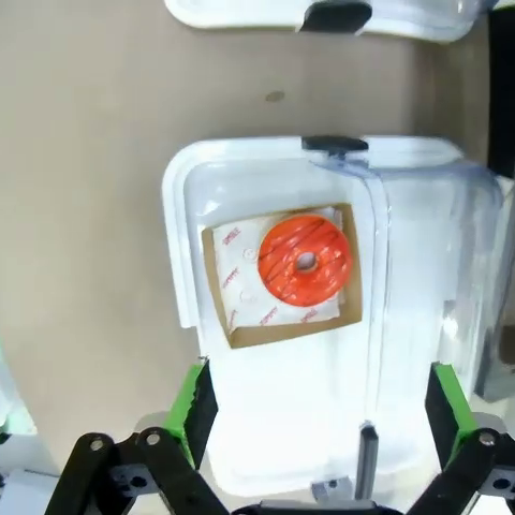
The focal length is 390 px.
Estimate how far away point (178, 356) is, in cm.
40.9
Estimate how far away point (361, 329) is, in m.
0.439
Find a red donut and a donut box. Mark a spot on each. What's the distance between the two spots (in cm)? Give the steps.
Red donut: at (304, 260), depth ≈ 36.8 cm
Donut box: at (253, 317), depth ≈ 40.1 cm
Gap in the image plane ≈ 8.0 cm
Depth gap = 40.1 - 36.8 = 3.3 cm
Distance = sqrt(gap in the image plane^2 + depth gap^2) = sqrt(8.0^2 + 3.3^2) = 8.7 cm
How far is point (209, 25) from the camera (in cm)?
28.2
